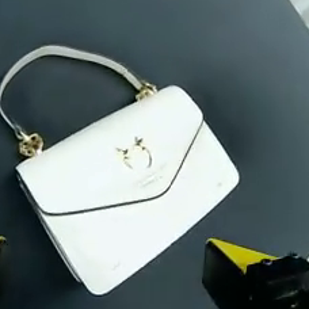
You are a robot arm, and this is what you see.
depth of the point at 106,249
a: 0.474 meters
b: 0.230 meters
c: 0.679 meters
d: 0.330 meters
b

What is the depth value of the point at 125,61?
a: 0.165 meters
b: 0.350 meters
b

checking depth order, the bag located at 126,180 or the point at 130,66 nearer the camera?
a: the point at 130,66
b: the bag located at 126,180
b

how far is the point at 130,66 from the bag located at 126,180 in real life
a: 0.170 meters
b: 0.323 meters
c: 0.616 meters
a

